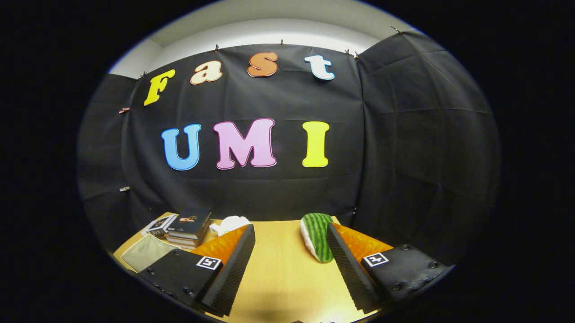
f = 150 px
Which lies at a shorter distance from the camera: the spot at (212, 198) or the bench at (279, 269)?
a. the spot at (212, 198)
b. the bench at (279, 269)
b
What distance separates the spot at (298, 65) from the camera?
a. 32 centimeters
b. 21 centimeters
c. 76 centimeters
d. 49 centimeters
c
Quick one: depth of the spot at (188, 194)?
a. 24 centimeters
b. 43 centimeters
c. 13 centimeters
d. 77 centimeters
d
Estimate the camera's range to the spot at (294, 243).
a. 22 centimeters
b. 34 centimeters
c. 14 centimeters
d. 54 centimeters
d
